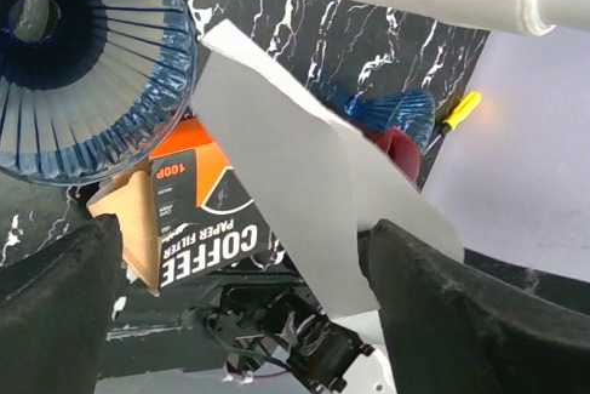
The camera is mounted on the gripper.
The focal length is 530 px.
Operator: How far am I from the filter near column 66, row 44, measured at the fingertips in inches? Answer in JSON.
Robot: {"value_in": 5.9}
